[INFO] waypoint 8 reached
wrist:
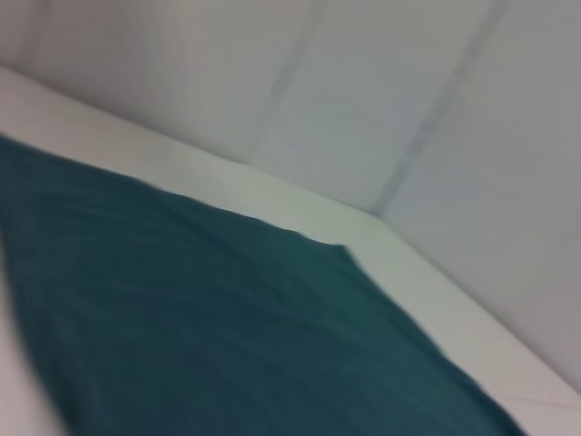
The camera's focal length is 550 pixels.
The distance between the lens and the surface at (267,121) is 102.6 cm.
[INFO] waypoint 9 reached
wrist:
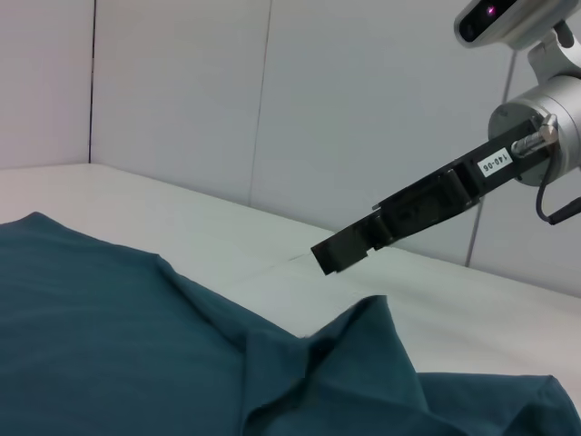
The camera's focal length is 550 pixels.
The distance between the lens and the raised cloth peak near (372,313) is 49.1 cm.
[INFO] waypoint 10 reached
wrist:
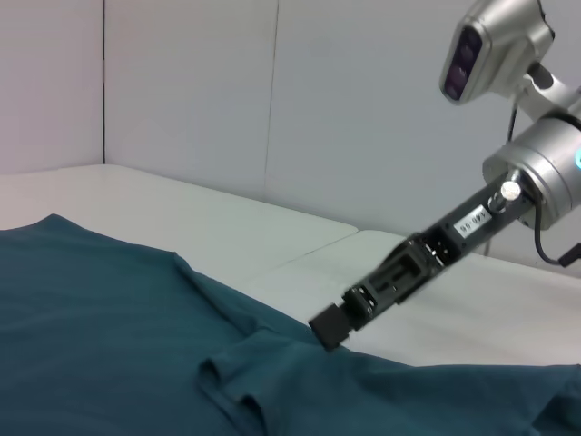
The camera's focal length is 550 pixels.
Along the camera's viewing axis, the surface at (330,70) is 86.3 cm out.
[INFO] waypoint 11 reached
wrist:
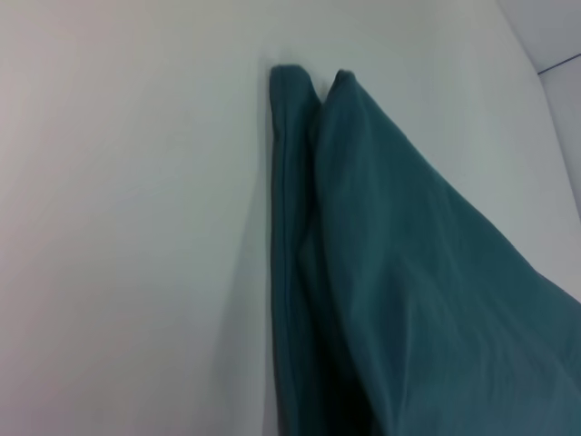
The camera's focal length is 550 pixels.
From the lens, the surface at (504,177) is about 63.0 cm away.
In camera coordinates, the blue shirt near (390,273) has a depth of 25.3 cm.
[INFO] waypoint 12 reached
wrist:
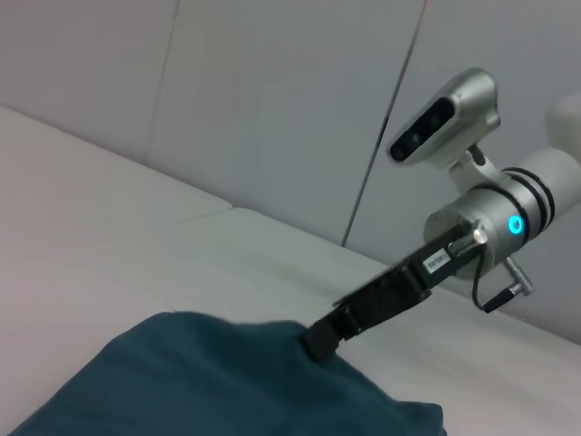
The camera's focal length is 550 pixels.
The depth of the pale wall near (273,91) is 86.7 cm.
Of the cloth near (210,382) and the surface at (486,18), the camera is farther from the surface at (486,18).
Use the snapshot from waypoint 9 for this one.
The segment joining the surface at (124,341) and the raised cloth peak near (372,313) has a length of 21.2 cm.
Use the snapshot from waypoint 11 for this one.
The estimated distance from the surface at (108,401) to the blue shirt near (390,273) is 14.1 cm.
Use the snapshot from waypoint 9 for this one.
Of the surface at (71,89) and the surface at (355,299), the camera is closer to the surface at (355,299).
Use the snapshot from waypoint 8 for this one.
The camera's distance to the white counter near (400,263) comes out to 100.2 cm.
